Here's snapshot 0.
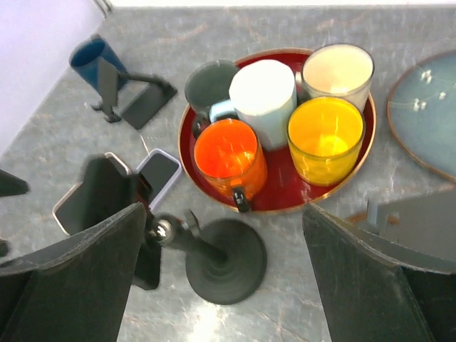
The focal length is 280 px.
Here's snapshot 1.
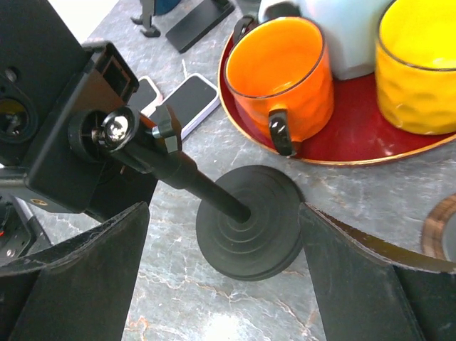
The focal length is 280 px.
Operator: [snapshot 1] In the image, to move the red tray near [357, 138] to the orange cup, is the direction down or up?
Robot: up
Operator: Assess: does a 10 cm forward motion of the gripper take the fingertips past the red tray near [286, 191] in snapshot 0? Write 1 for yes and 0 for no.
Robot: 0
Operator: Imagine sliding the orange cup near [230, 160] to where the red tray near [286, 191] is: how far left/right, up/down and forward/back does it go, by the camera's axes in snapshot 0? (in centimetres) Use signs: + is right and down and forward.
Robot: 7.8, 4.4, -0.7
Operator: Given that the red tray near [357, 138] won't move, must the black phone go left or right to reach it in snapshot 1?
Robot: right
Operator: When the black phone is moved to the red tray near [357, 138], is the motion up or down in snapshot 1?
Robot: down
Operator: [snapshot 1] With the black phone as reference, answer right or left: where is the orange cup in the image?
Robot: right
